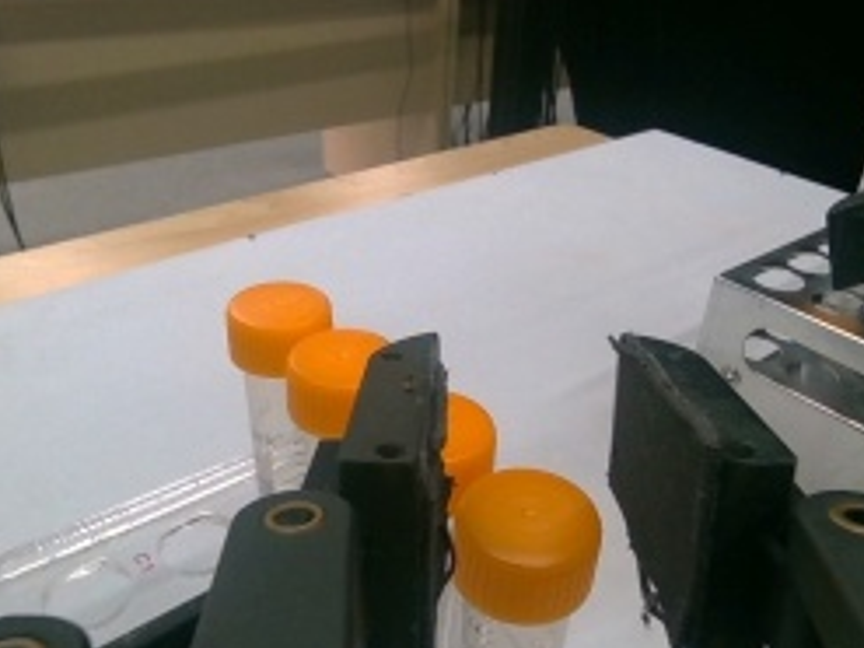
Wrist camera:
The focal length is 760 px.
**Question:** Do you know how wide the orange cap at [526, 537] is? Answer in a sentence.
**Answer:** A gripper closing on the orange cap at [526, 537] needs an opening of about 2.0 centimeters.

